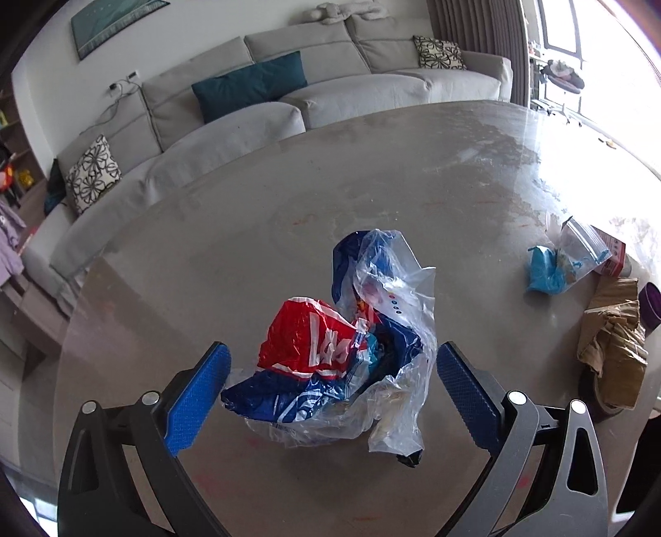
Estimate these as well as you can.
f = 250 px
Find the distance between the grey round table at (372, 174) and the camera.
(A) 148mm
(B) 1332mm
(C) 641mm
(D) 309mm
D
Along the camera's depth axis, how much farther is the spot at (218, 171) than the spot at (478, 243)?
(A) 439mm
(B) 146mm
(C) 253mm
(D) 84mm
C
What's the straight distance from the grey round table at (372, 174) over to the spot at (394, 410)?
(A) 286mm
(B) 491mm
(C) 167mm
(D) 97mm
A
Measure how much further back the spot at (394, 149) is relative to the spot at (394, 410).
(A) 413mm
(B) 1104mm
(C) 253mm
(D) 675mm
C
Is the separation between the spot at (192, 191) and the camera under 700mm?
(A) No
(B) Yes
B
